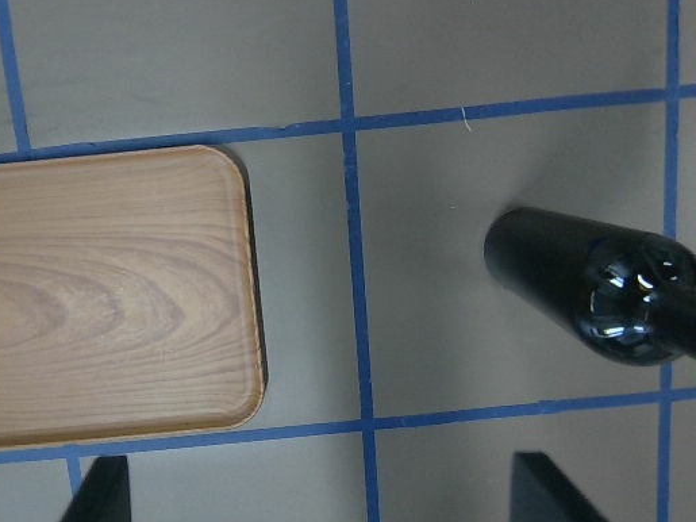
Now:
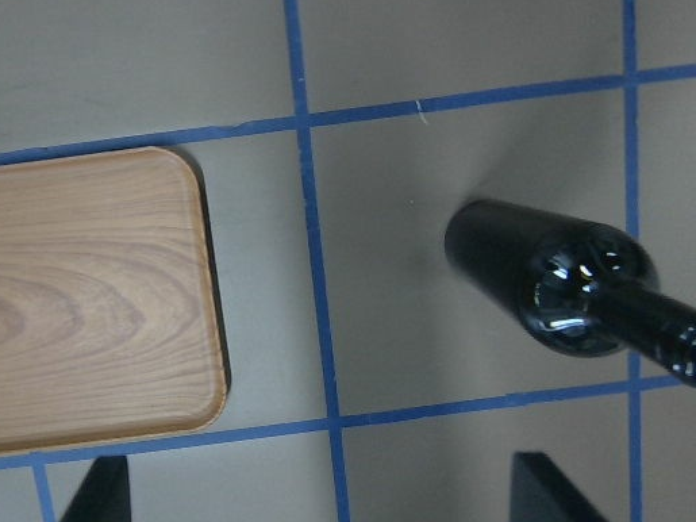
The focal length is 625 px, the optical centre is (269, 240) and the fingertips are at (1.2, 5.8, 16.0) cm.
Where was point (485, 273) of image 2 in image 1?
[535, 280]
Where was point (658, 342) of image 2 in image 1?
out of view
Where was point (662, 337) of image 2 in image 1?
out of view
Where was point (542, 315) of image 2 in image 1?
[596, 323]
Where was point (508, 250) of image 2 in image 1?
[559, 258]
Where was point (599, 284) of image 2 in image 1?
[659, 295]
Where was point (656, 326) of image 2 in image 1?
out of view
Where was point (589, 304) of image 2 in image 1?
[651, 313]
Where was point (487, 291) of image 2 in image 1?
[533, 298]
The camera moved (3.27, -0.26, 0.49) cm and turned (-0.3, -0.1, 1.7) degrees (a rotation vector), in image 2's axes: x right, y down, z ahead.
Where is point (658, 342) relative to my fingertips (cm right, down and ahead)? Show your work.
Same point in image 1: out of view, so can't triangulate
Estimated depth ≈ 25.5 cm
Right of the camera = (x - centre x) × depth / focal length = (658 - 269) × 25.5 / 625 = 15.9 cm
Down from the camera = (y - centre y) × depth / focal length = (342 - 240) × 25.5 / 625 = 4.2 cm
Offset = (right, down, depth) - fingertips = (15.9, 4.2, 25.5) - (1.2, 5.8, 16.0) = (14.7, -1.6, 9.5) cm
Would closing now pinch that exact spot? no
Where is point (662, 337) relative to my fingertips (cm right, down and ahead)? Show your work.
Same point in image 1: out of view, so can't triangulate
Estimated depth ≈ 25.3 cm
Right of the camera = (x - centre x) × depth / focal length = (662 - 269) × 25.3 / 625 = 15.9 cm
Down from the camera = (y - centre y) × depth / focal length = (337 - 240) × 25.3 / 625 = 3.9 cm
Offset = (right, down, depth) - fingertips = (15.9, 3.9, 25.3) - (1.2, 5.8, 16.0) = (14.7, -1.9, 9.3) cm
Would closing now pinch that exact spot? no
